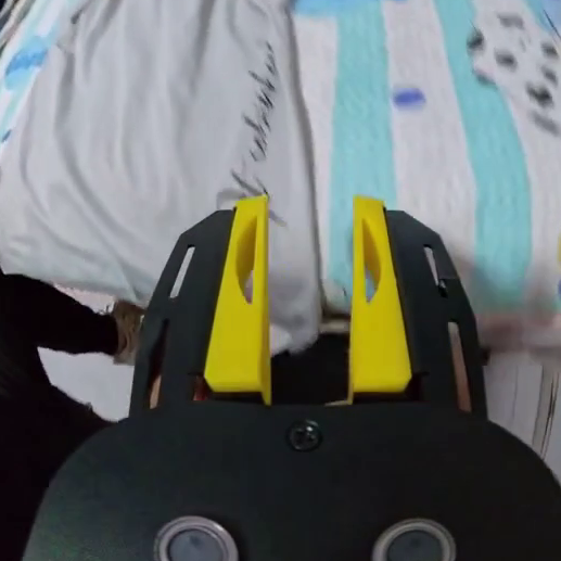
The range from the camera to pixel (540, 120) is 9 in.
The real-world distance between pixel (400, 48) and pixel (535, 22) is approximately 10 in.
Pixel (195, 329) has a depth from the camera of 3 in.
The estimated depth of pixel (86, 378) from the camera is 41 in.
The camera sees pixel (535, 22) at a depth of 9 in.
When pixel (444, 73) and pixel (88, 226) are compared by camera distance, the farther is pixel (88, 226).
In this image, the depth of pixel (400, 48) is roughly 11 in.
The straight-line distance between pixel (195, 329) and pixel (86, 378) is 50 in.
